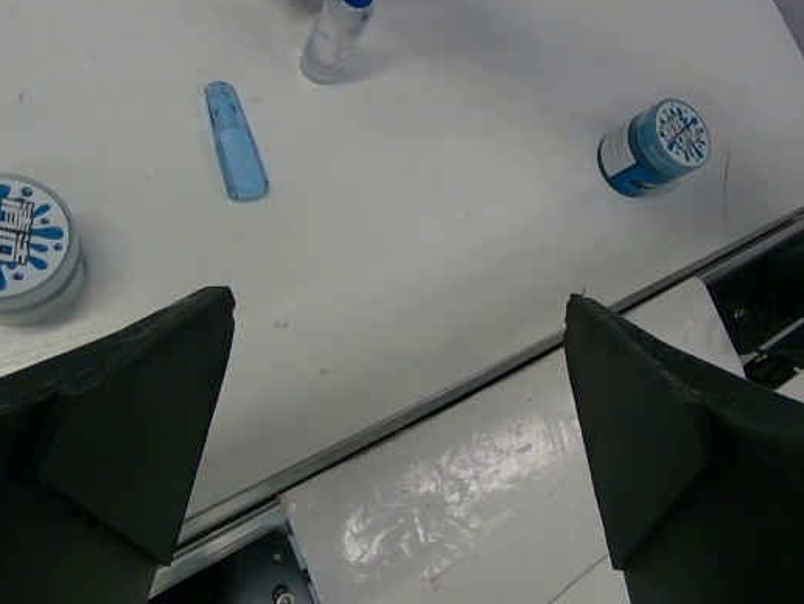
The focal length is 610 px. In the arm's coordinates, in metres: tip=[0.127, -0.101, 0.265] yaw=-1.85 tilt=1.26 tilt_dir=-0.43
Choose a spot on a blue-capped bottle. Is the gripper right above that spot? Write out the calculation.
Blue-capped bottle: at (349, 5)
Going straight down, the gripper lands at: (236, 391)
Error right in the picture ≈ 0.030 m
Error up in the picture ≈ 0.226 m
Picture right, in the arm's axes = (cos(yaw), sin(yaw)) = (cos(-1.85), sin(-1.85)) = (-0.276, -0.961)
Picture up, in the arm's axes = (-sin(yaw), cos(yaw)) = (0.961, -0.276)
Move = error right * picture right + error up * picture up = 0.030 * (-0.276, -0.961) + 0.226 * (0.961, -0.276) = (0.209, -0.091) m
New position = tip + move = (0.127, -0.101) + (0.209, -0.091) = (0.336, -0.192) m
Length of the move = sqrt(0.209^2 + (-0.091)^2) = 0.228 m
Lined up (within 0.02 m)? 0.228 >= 0.02, so no
